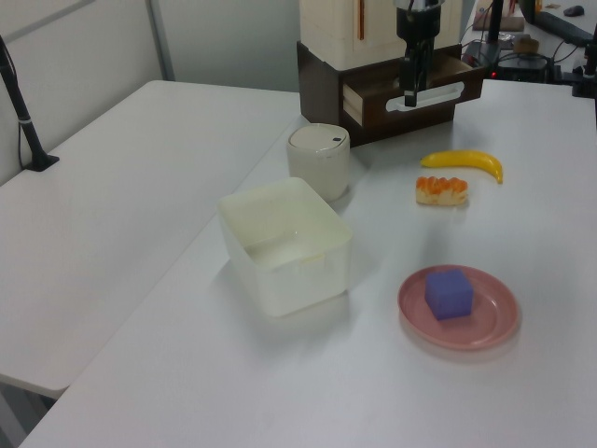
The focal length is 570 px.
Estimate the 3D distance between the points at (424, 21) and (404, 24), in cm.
3.6
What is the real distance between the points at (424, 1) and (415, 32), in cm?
5.5
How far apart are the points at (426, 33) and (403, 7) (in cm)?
6.1
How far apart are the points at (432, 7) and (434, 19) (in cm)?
2.7
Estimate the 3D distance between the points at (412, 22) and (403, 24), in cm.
1.8
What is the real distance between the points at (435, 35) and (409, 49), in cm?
4.8
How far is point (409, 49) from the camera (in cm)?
99.4
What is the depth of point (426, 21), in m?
0.958
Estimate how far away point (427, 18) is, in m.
0.956
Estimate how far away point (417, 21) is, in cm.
96.0
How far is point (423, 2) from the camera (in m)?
0.932
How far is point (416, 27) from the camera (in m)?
0.967
